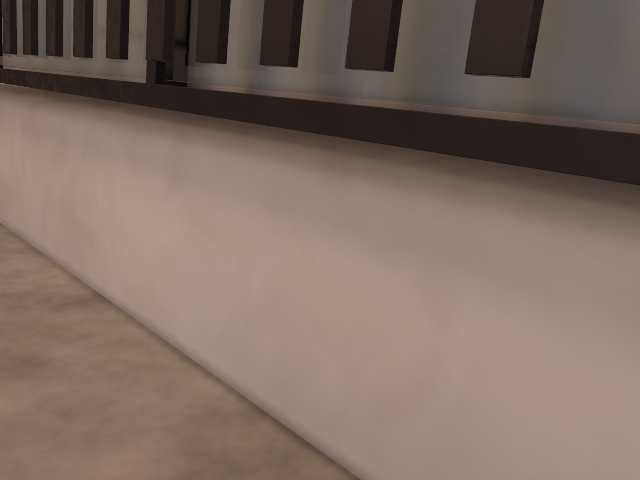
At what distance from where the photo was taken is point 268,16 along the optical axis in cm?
126.3

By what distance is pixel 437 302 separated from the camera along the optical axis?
1.20 m

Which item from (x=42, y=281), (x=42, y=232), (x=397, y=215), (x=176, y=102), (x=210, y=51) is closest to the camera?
(x=397, y=215)

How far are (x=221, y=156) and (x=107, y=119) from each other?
2.593 ft

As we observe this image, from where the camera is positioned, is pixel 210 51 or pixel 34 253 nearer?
pixel 210 51

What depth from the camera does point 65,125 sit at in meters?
2.56

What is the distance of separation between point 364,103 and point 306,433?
34.27 inches

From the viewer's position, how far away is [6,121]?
10.362ft

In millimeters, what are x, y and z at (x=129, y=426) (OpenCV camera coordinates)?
(-504, 493, 1521)

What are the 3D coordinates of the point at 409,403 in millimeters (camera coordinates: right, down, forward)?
(198, 362, 1273)

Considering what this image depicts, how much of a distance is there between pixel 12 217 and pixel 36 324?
1.41 m

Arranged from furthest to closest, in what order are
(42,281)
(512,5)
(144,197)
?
1. (42,281)
2. (144,197)
3. (512,5)

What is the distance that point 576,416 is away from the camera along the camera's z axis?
1.00 meters

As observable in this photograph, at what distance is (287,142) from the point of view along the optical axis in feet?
4.90

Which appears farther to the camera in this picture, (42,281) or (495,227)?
(42,281)

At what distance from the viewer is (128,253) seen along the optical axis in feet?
7.26

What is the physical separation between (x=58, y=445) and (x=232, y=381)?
0.52 meters

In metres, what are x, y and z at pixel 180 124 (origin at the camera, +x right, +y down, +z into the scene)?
(-0.452, -0.374, 1.864)

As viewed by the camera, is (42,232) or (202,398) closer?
(202,398)

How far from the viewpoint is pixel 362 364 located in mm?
1367

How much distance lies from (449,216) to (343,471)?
710 millimetres

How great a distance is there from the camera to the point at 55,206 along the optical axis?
2.73 m

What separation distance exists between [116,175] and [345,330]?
1282 millimetres
